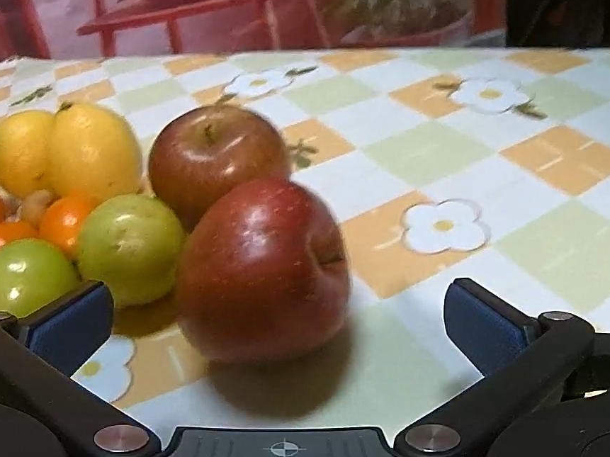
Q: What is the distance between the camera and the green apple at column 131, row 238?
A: 20 centimeters
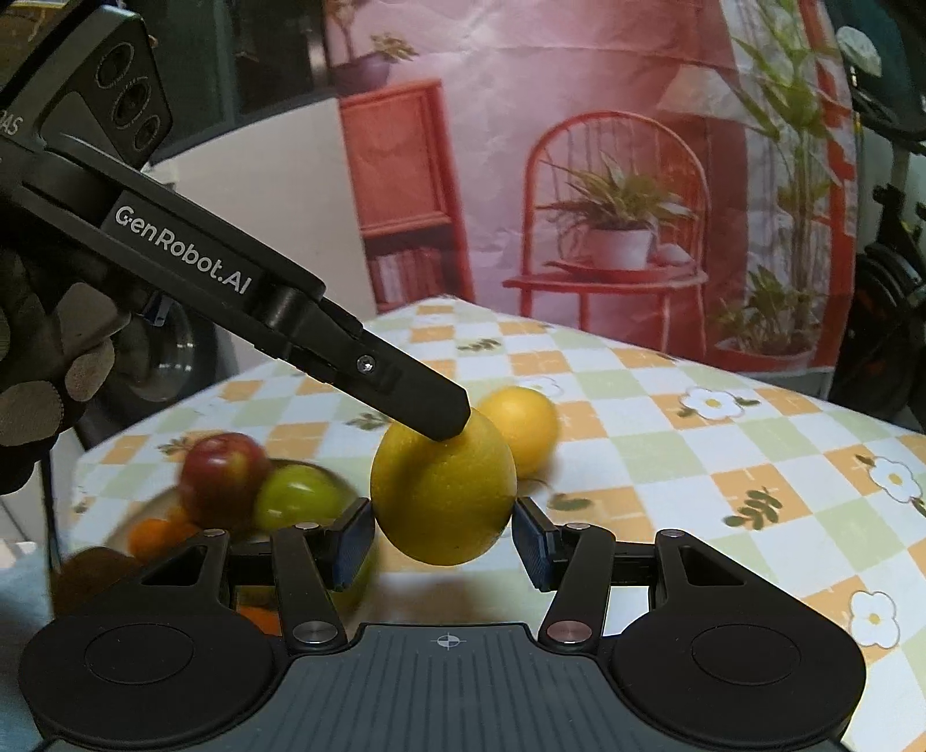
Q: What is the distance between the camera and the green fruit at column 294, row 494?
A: 21 centimeters
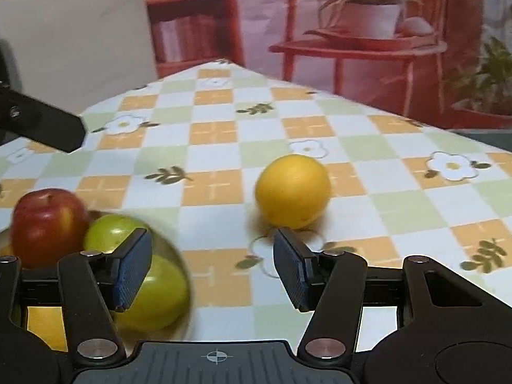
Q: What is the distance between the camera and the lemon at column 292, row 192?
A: 27 centimeters
